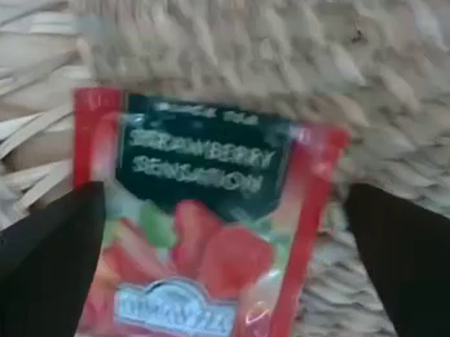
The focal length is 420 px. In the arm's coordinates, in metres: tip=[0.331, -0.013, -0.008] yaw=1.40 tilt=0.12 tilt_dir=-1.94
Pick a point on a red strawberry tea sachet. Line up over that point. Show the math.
Red strawberry tea sachet: at (214, 171)
Going straight down, the gripper lands at: (228, 195)
Gap right in the picture ≈ -0.003 m
Gap up in the picture ≈ 0.011 m
Picture right, in the arm's axes = (cos(yaw), sin(yaw)) = (cos(1.40), sin(1.40)) = (0.170, 0.985)
Picture up, in the arm's axes = (-sin(yaw), cos(yaw)) = (-0.985, 0.170)
Move = gap right * picture right + gap up * picture up = -0.003 * (0.170, 0.985) + 0.011 * (-0.985, 0.170) = (-0.011, -0.001) m
New position = tip + move = (0.331, -0.013) + (-0.011, -0.001) = (0.320, -0.014) m
Length of the move = sqrt((-0.011)^2 + (-0.001)^2) = 0.011 m
Lined up already (within 0.02 m)? 0.011 < 0.02, so yes
